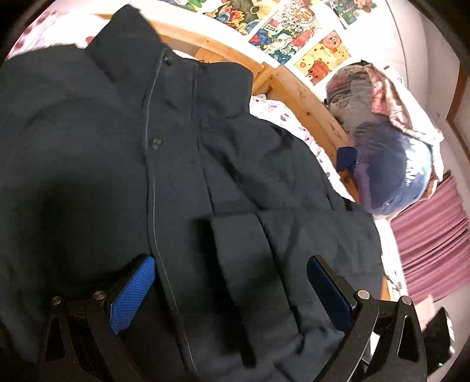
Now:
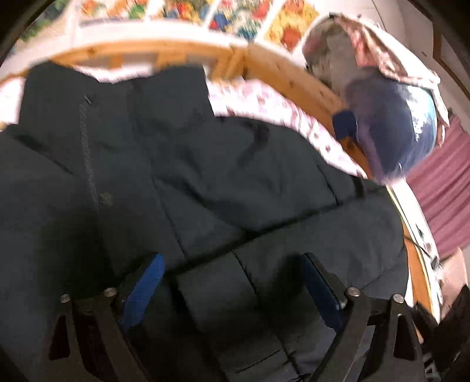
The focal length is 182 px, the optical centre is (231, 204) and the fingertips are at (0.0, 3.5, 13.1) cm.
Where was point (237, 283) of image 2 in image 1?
[258, 239]
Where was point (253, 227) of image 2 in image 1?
[269, 207]
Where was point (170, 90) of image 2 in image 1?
[228, 79]
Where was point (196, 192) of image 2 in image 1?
[231, 164]
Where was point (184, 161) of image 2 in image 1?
[226, 138]
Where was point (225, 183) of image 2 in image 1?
[254, 166]
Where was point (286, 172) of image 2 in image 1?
[299, 175]
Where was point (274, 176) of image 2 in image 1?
[290, 174]
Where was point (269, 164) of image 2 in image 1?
[288, 164]
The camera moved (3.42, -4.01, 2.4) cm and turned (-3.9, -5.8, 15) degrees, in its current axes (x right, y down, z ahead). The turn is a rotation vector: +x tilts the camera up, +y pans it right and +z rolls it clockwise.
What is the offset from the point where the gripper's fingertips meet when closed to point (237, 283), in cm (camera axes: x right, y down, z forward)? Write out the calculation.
In image 1: (258, 239)
Lens distortion: small
Without the rotation = (258, 239) rotated by (3.9, 5.8, -15) degrees = (283, 216)
Parallax in y = 216 - 283 = -67 px
Pixels from centre = 216 - 204 = 12 px
Depth = (focal length · move down - pixels from centre · move ahead) / parallax = (182 · (-4.01) - 12 · 2.4) / (-67) = (-729.82 - 28.8) / (-67) = -758.62 / (-67) = 11.3 cm
Right of the camera ≈ 0.4 cm
Down from the camera ≈ 5.3 cm
From the fingertips = (right, down, depth) - fingertips = (0.4, 5.3, 11.3) - (0.0, 3.5, 13.1) = (0.4, 1.8, -1.8) cm
Between the fingers? maybe
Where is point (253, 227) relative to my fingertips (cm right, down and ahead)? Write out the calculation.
In image 1: (269, 207)
Lens distortion: small
Without the rotation = (269, 207) rotated by (3.9, 5.8, -15) degrees = (286, 182)
Parallax in y = 182 - 227 = -45 px
Pixels from centre = 182 - 204 = -22 px
Depth = (focal length · move down - pixels from centre · move ahead) / parallax = (182 · (-4.01) - (-22) · 2.4) / (-45) = (-729.82 - (-52.8)) / (-45) = -677.02 / (-45) = 15.0 cm
Right of the camera = (x - centre x) · depth / focal length = (253 - 231) · 15.0 / 182 = 1.8 cm
Down from the camera = (y - centre y) · depth / focal length = (227 - 204) · 15.0 / 182 = 1.9 cm
From the fingertips = (right, down, depth) - fingertips = (1.8, 1.9, 15.0) - (0.0, 3.5, 13.1) = (1.8, -1.6, 1.9) cm
Between the fingers? no
